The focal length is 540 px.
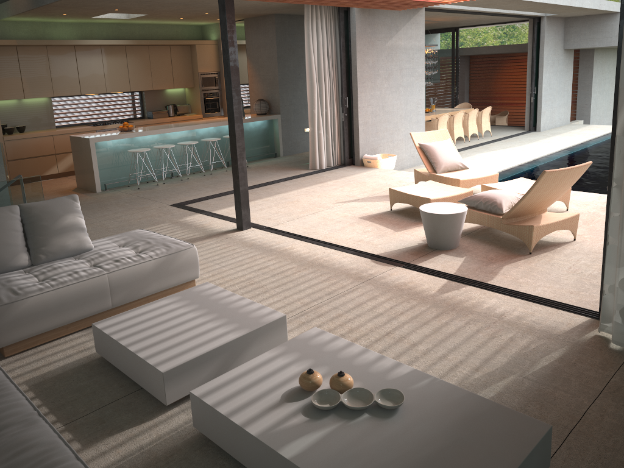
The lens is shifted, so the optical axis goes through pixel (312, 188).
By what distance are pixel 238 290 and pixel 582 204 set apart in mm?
4620

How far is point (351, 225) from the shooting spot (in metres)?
6.34

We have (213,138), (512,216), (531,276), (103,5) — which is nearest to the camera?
(531,276)

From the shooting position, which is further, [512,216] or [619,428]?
[512,216]

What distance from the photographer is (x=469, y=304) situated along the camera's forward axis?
4.08m

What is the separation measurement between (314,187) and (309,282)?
3937mm

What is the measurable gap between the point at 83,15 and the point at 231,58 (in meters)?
5.29

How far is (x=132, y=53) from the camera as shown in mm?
11328

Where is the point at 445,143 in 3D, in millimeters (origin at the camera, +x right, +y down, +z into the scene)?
(1976, -672, 7990)

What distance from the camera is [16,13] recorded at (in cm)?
907

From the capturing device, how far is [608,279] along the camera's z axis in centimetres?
345

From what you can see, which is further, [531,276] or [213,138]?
[213,138]

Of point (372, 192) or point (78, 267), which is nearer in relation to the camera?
point (78, 267)

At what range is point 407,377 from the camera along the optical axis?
273cm

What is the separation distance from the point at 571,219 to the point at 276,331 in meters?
3.40

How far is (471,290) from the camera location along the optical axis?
4.33 metres

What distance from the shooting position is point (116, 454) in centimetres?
264

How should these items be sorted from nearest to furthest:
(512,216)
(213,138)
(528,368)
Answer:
(528,368) → (512,216) → (213,138)

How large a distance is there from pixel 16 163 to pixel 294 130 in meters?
5.43

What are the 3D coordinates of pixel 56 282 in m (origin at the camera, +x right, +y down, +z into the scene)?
(-1.82, 0.67, 3.84)

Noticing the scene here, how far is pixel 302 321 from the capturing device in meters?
3.94

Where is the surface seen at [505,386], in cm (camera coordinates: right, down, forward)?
(109, 111, 304)

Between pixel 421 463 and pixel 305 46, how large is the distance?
26.8ft
